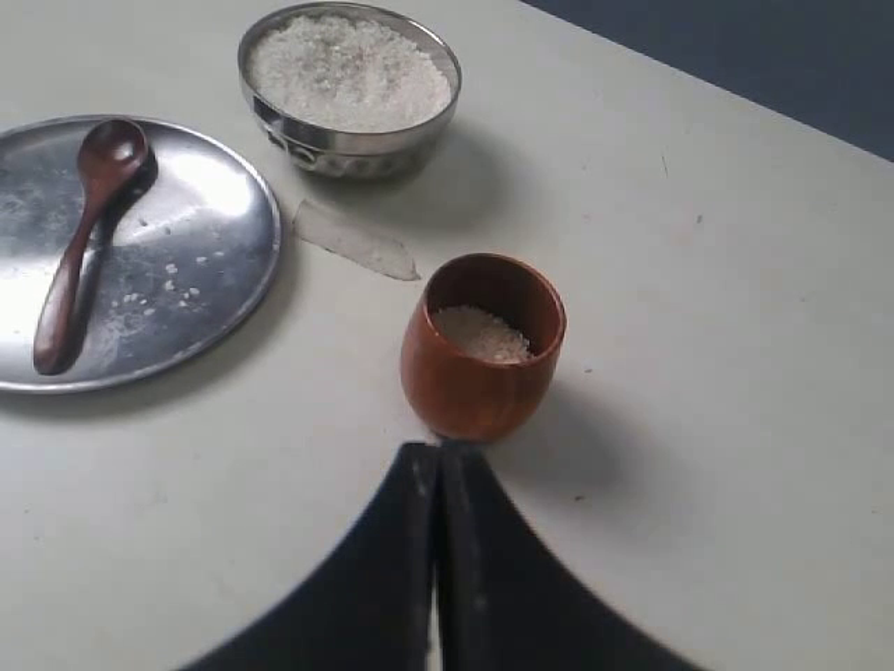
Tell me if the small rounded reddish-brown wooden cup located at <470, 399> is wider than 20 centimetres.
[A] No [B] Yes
[A]
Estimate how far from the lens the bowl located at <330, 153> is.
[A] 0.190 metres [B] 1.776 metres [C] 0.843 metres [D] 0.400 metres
[D]
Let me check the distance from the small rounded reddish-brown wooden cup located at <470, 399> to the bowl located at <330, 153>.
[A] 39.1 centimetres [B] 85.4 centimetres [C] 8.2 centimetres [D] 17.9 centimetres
[D]
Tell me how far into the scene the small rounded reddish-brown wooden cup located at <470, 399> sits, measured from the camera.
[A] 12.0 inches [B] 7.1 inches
[A]
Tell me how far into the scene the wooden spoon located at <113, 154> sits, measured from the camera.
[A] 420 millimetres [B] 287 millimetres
[A]
